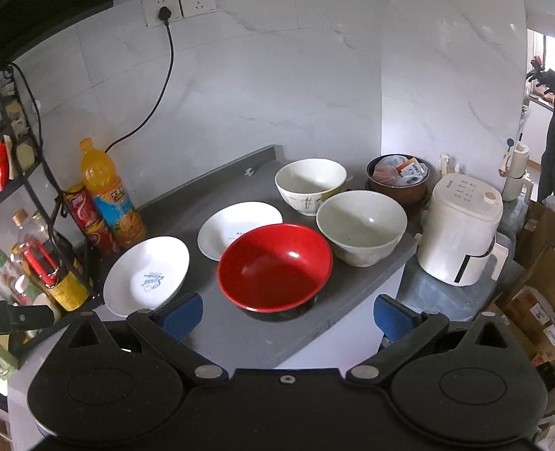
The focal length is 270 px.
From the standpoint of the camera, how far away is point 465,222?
19.87 inches

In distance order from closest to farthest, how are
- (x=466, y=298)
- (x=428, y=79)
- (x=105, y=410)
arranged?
(x=105, y=410) → (x=466, y=298) → (x=428, y=79)

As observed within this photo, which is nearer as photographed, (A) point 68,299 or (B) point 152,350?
(B) point 152,350

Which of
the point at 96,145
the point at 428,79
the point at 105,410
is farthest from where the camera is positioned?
the point at 428,79

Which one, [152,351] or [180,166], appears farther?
[180,166]

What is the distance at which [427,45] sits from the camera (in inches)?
25.78

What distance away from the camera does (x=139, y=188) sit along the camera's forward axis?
0.619 meters

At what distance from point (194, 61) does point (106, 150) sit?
0.985ft

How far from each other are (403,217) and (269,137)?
1.653 ft

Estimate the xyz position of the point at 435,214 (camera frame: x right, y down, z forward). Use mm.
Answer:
(395, -28, 582)

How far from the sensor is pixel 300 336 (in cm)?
36.5

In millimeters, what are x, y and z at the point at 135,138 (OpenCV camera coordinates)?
(-347, -211, 554)

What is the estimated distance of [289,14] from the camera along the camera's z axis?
59.0 cm

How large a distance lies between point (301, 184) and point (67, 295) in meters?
0.589

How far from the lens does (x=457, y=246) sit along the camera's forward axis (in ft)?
1.800

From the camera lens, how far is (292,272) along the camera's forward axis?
431mm

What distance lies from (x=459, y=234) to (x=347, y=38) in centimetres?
72.6

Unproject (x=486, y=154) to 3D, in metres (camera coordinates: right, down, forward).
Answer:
(0.717, -0.252, 0.680)

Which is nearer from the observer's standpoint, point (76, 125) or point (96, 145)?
point (76, 125)

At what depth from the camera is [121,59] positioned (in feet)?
1.428

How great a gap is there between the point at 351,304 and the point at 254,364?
0.589ft

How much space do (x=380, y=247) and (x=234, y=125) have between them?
20.64 inches

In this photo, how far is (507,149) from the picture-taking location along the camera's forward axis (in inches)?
23.50
